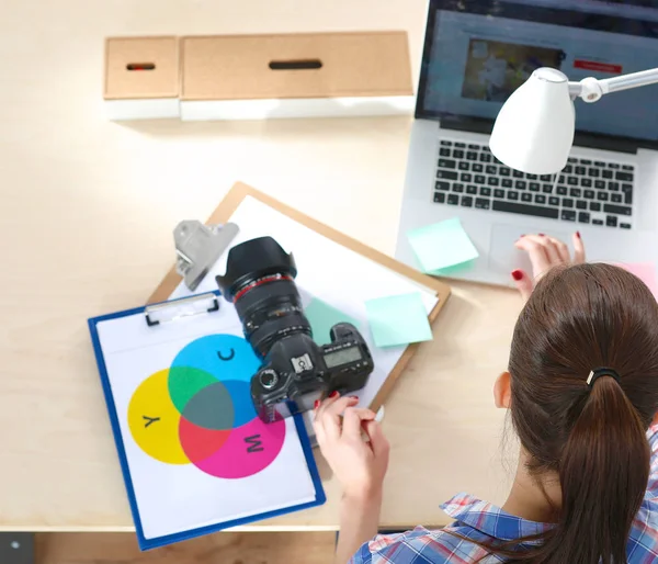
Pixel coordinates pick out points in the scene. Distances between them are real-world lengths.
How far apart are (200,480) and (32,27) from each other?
0.77 m

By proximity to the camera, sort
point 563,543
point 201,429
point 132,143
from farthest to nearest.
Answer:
point 132,143 > point 201,429 > point 563,543

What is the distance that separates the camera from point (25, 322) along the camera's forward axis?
3.40 ft

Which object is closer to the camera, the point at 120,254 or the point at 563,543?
the point at 563,543

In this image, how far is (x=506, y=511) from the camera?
0.83 metres

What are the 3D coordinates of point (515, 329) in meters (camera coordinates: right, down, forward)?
(0.18, 0.05, 0.79)

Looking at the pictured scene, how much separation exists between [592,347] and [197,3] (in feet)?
2.93

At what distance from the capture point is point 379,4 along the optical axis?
4.28 feet

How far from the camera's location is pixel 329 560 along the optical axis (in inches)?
50.1

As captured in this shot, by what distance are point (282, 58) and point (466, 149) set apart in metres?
0.30

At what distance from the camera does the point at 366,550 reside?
2.72 feet

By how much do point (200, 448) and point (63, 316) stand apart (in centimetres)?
26

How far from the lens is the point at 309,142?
46.8 inches

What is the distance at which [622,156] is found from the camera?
46.3 inches

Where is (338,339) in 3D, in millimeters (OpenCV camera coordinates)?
(11, 69, 962)

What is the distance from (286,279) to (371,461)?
0.24 metres

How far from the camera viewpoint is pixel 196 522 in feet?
3.00

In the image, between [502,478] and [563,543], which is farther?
[502,478]

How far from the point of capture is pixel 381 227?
1.13m

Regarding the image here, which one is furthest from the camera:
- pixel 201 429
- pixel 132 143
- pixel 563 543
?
pixel 132 143

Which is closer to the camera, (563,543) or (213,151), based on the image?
(563,543)

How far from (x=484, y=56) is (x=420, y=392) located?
46 centimetres

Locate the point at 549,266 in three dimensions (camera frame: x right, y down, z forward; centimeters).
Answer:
(29, -2, 106)
